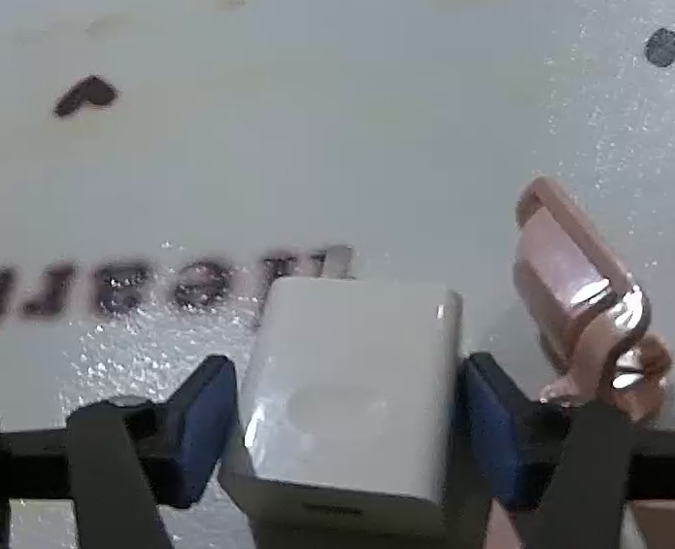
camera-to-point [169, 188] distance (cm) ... 23.3
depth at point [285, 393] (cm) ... 14.5
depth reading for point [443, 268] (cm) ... 19.5
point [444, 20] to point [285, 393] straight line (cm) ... 18.3
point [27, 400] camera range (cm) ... 18.6
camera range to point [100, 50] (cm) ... 29.7
